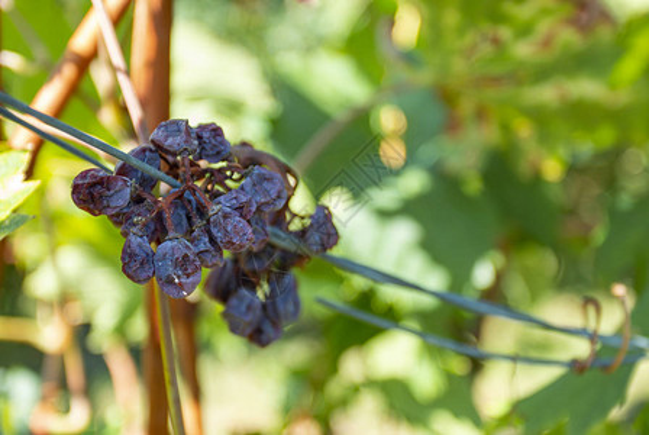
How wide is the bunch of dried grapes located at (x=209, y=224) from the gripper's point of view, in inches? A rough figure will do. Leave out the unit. 2
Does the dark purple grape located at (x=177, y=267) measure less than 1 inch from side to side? Yes.
